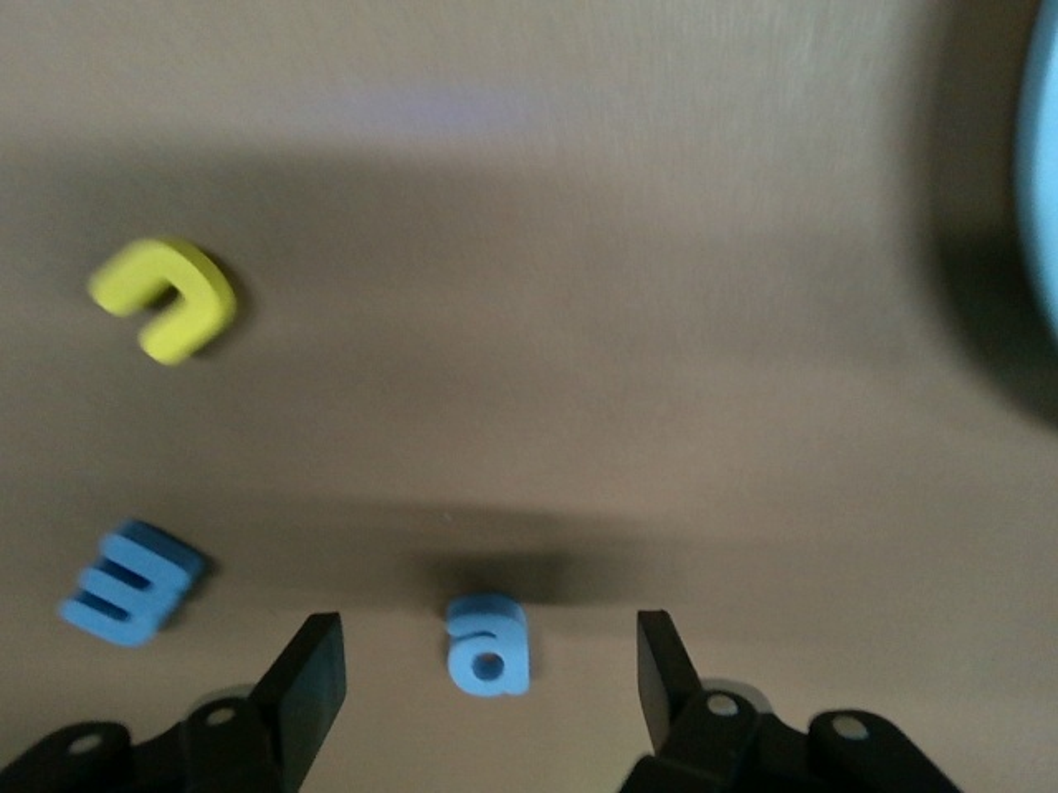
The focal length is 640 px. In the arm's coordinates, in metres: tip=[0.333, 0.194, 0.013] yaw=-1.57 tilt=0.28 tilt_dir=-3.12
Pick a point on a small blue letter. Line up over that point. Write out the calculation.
Small blue letter: at (488, 643)
Spot straight below the gripper: (493, 578)
Gap right in the picture: about -0.001 m
Gap up in the picture: about -0.018 m
Picture right, in the arm's axes = (cos(yaw), sin(yaw)) = (cos(-1.57), sin(-1.57)) = (0.001, -1.000)
Picture up, in the arm's axes = (-sin(yaw), cos(yaw)) = (1.000, 0.001)
Move = gap right * picture right + gap up * picture up = -0.001 * (0.001, -1.000) + (-0.018) * (1.000, 0.001) = (-0.018, 0.001) m
New position = tip + move = (0.333, 0.194) + (-0.018, 0.001) = (0.315, 0.195) m
Length of the move = sqrt((-0.018)^2 + 0.001^2) = 0.018 m
Lined up before the move (within 0.02 m)? 0.018 < 0.02, so yes
